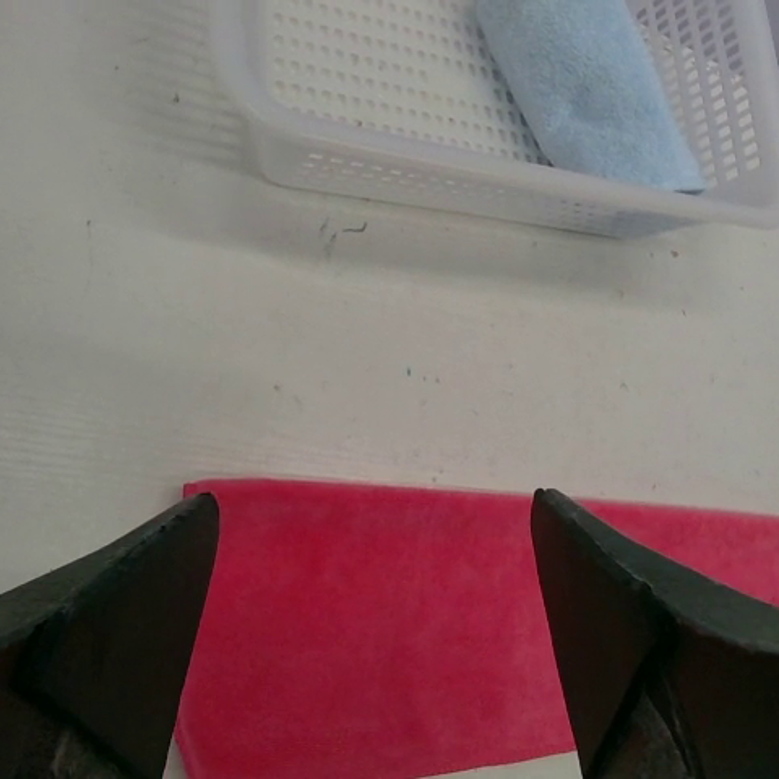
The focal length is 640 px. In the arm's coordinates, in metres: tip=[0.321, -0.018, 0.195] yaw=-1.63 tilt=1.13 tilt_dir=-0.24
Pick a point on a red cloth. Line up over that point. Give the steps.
Red cloth: pixel (374, 641)
Going straight down, the gripper lands at: (255, 528)
Error right in the image ~ 0.063 m
Error up in the image ~ -0.054 m
Image right, in the arm's axes = (cos(yaw), sin(yaw)) = (cos(-1.63), sin(-1.63)) = (-0.059, -0.998)
Image up, in the arm's axes = (-sin(yaw), cos(yaw)) = (0.998, -0.059)
Move = error right * image right + error up * image up = 0.063 * (-0.059, -0.998) + (-0.054) * (0.998, -0.059) = (-0.058, -0.060) m
New position = tip + move = (0.321, -0.018) + (-0.058, -0.060) = (0.263, -0.078) m
Distance to move = sqrt((-0.058)**2 + (-0.060)**2) = 0.083 m
Lined up before moving (within 0.02 m)? 0.083 >= 0.02, so no
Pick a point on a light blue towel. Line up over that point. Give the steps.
Light blue towel: pixel (572, 57)
Going straight down, the gripper lands at: (255, 528)
Error right in the image ~ 0.163 m
Error up in the image ~ 0.283 m
Image right, in the arm's axes = (cos(yaw), sin(yaw)) = (cos(-1.63), sin(-1.63)) = (-0.059, -0.998)
Image up, in the arm's axes = (-sin(yaw), cos(yaw)) = (0.998, -0.059)
Move = error right * image right + error up * image up = 0.163 * (-0.059, -0.998) + 0.283 * (0.998, -0.059) = (0.273, -0.179) m
New position = tip + move = (0.321, -0.018) + (0.273, -0.179) = (0.594, -0.197) m
Distance to move = sqrt(0.273**2 + (-0.179)**2) = 0.326 m
Lined up before moving (within 0.02 m)? 0.326 >= 0.02, so no
